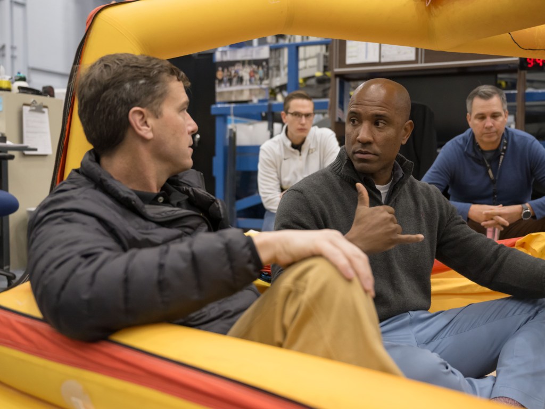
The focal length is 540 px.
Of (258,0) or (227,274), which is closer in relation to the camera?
(227,274)

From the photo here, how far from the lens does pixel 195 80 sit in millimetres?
5801

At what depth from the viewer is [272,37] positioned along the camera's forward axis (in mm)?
6645

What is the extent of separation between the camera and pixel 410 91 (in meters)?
4.54

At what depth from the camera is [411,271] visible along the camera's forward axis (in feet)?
5.12

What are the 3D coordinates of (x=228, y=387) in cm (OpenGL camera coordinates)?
(-7, -28, -82)

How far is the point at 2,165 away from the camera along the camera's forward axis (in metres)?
3.68

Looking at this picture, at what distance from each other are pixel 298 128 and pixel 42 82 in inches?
229

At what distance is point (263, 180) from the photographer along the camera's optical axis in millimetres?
4168

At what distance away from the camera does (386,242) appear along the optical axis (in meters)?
1.25

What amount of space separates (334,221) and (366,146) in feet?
0.84

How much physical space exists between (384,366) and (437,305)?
1005 mm

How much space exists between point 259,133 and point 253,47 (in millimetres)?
885

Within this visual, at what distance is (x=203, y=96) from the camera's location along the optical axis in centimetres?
577

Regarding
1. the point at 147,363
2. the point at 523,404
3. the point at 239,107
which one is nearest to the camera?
the point at 147,363

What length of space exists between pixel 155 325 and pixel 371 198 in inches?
32.4

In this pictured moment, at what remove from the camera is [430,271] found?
1.62 metres

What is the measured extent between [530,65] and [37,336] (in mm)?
3403

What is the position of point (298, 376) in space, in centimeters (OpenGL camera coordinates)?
(4, -26, -81)

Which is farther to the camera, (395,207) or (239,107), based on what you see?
(239,107)

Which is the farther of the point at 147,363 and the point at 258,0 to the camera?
the point at 258,0

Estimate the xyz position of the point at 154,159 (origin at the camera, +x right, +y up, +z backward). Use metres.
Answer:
(-0.27, 0.10, -1.25)

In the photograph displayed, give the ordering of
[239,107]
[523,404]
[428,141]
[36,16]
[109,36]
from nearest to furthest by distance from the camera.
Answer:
[523,404]
[109,36]
[428,141]
[239,107]
[36,16]
